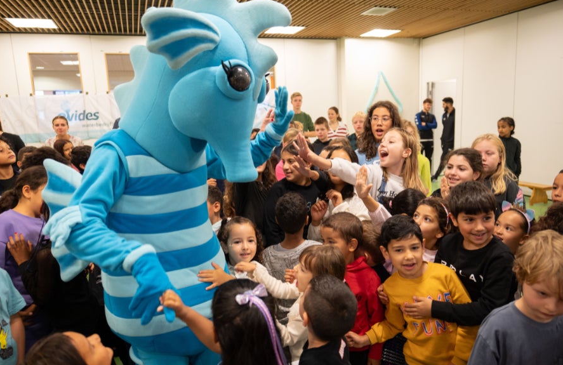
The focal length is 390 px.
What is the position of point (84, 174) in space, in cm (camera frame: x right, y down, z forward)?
(-63, -2, 125)

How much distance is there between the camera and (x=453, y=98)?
9.39m

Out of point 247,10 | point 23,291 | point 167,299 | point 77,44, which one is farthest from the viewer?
point 77,44

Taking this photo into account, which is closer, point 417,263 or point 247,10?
point 247,10

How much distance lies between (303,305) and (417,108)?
9877mm

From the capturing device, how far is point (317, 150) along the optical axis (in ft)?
19.4

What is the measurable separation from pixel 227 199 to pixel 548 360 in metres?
2.21

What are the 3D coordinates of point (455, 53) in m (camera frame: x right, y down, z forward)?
(4.05, -3.01, 9.14)

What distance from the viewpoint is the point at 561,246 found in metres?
1.41

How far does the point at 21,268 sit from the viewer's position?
2.16m

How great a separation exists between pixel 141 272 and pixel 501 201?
2.65 meters

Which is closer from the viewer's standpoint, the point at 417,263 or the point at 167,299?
the point at 167,299

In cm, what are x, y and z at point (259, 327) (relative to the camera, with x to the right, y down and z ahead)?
(-7, 46, 123)

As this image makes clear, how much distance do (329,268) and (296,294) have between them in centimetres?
29

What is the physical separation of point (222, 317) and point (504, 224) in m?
1.84

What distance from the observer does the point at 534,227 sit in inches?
88.9

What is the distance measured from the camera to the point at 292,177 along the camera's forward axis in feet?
9.21

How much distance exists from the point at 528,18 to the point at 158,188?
8.41 m

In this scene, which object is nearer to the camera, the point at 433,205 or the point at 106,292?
the point at 106,292

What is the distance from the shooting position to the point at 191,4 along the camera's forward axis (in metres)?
1.37

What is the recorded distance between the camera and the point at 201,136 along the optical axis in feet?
4.40

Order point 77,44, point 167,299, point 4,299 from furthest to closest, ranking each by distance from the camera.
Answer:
point 77,44 → point 4,299 → point 167,299

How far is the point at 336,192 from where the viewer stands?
115 inches
